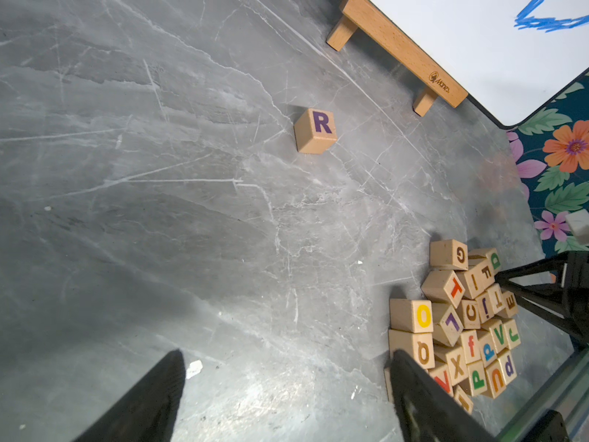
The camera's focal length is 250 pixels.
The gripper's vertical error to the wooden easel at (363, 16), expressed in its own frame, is 0.154 m up.
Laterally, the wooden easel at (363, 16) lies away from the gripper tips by 0.078 m right.
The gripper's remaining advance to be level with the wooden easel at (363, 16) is 0.271 m.
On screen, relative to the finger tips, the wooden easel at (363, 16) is higher.
